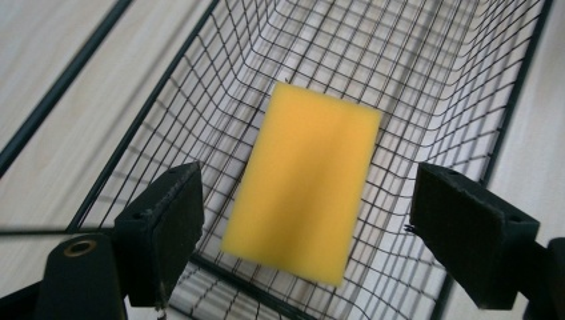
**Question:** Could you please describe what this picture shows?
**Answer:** A yellow, sponge-like block lies in a dark wire basket on a pale surface, with black gripper fingers on either side.

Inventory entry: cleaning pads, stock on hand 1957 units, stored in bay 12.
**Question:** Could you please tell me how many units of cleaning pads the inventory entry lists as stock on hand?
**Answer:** The entry lists 1957 units on hand.

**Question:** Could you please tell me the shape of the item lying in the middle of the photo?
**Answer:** It is rectangular.

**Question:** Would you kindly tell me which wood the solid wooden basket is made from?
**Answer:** It's wire mesh, not solid wood.

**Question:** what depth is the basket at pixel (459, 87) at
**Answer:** Roughly 214mm from the viewpoint.

